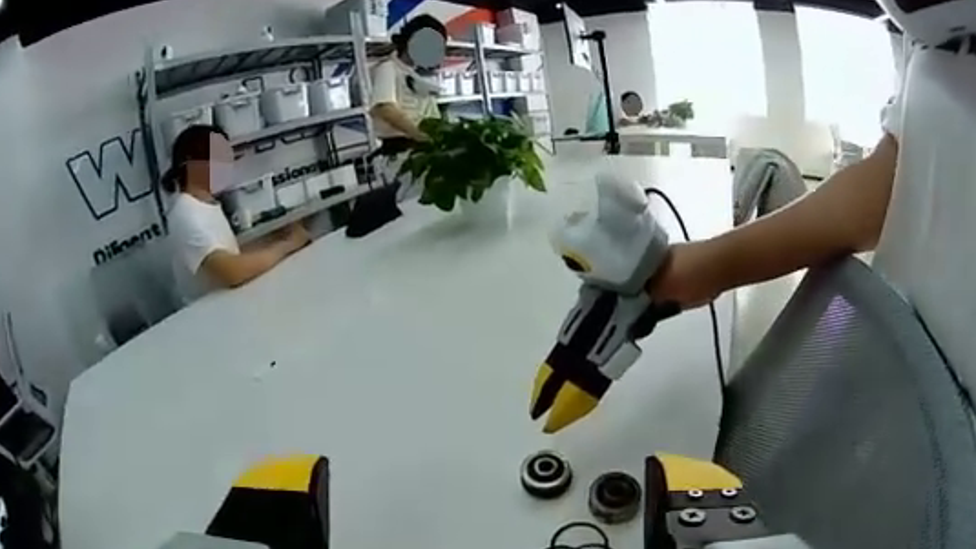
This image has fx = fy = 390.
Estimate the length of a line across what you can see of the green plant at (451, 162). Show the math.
Actual size ≈ 33.5 cm
Endpoints: (402, 173), (534, 145)
Size in the image = √((534 − 402)² + (173 − 145)²) = 135 px
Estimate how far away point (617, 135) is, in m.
2.086
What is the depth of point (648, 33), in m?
4.332
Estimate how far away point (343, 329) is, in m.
0.604
